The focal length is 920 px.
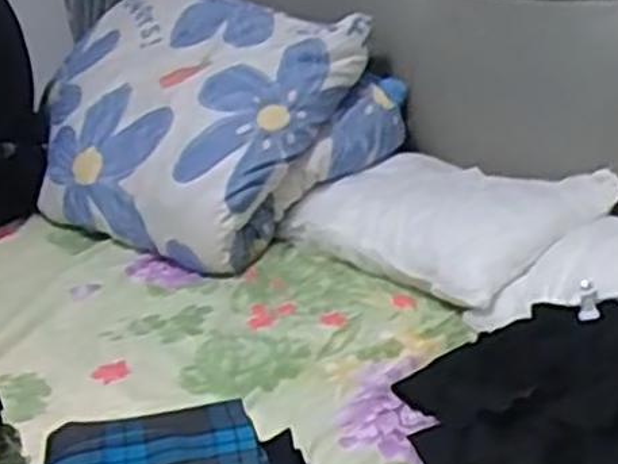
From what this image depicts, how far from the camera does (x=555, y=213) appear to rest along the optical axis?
48.77 inches

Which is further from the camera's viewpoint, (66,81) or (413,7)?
(66,81)

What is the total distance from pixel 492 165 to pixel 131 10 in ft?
2.289

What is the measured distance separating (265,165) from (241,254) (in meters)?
0.137

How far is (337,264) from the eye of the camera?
1.374 m

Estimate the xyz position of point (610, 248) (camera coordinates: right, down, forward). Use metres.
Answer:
(0.358, 0.019, 1.114)

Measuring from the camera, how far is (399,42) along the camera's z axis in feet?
4.755

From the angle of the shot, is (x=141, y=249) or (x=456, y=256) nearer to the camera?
(x=456, y=256)

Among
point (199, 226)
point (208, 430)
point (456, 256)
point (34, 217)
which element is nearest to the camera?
point (208, 430)

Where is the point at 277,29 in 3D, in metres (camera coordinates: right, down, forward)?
(-0.050, -0.325, 1.465)

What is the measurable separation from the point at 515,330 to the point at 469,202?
0.877ft

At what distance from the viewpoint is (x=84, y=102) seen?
1.513 meters

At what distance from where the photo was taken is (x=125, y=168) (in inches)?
55.88

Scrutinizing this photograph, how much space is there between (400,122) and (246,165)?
0.287 meters

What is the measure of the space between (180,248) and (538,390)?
23.93 inches

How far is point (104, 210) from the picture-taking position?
1.461 meters

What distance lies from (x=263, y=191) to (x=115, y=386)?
37.4cm

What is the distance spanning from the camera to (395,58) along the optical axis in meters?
1.458

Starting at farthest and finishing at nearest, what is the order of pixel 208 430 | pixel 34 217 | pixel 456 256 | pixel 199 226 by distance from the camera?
pixel 34 217, pixel 199 226, pixel 456 256, pixel 208 430

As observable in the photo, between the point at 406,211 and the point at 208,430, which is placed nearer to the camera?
the point at 208,430

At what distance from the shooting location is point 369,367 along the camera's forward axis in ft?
3.662

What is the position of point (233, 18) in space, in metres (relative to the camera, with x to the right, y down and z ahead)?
(-0.128, -0.360, 1.538)

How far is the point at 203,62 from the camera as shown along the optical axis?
147.3 cm
